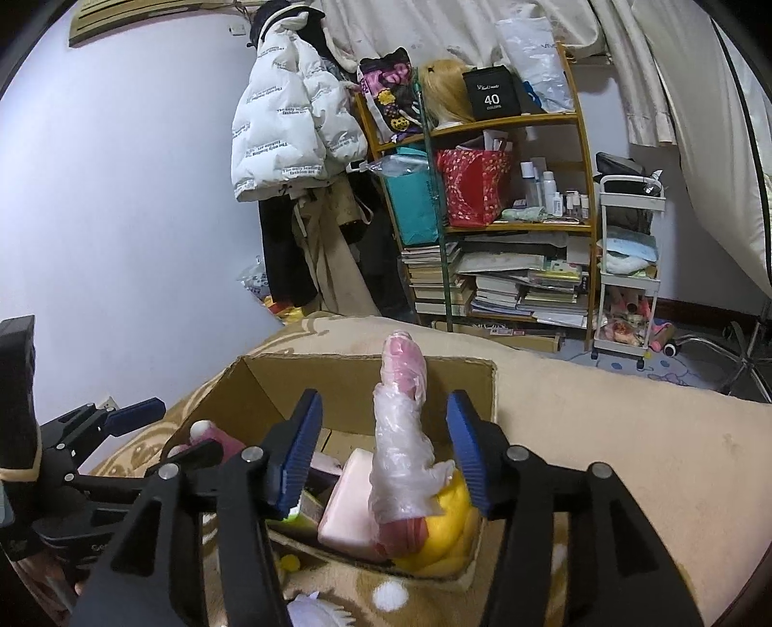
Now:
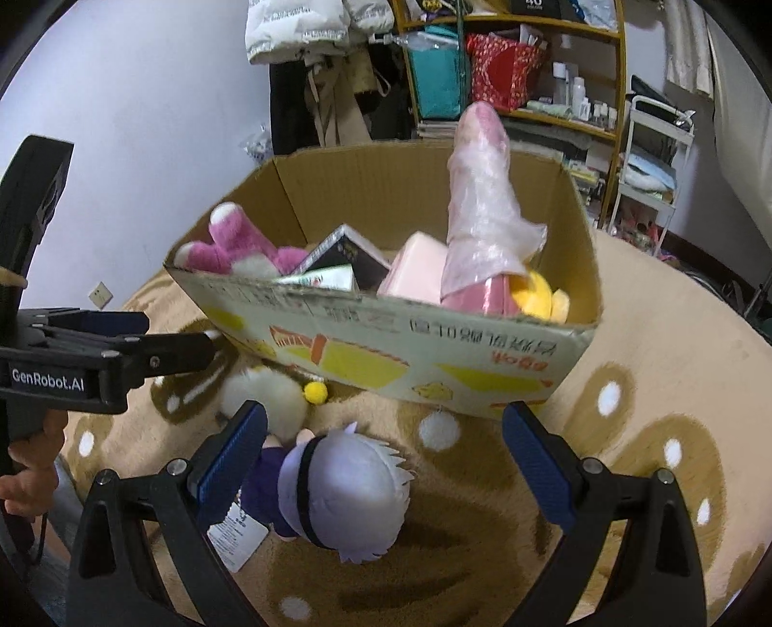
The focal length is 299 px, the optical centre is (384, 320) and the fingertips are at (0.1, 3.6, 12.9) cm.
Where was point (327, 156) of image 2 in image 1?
[289, 362]
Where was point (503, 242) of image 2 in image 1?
[408, 492]
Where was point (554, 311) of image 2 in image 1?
[465, 529]
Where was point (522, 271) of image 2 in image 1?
[426, 513]
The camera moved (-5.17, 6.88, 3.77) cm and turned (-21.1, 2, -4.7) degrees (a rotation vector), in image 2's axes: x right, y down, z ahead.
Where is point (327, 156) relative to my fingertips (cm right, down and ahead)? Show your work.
Same point in image 1: (289, 362)
Lens distortion: too large to triangulate
Depth ≈ 21.5 cm
Right of the camera ≈ -4.6 cm
Down from the camera ≈ -13.4 cm
From the fingertips = (right, down, depth) − fingertips = (-4.6, -13.4, 21.5) − (0.1, 3.6, 12.9) = (-4.7, -17.0, 8.6) cm
Is that point where the fingertips would close? no
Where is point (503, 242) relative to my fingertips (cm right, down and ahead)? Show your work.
Same point in image 1: (408, 492)
Lens distortion: too large to triangulate
Depth ≈ 12.1 cm
Right of the camera ≈ 5.3 cm
Down from the camera ≈ -3.4 cm
From the fingertips = (right, down, depth) − fingertips = (5.3, -3.4, 12.1) − (0.1, 3.6, 12.9) = (5.2, -7.0, -0.8) cm
Is that point where the fingertips would close? no
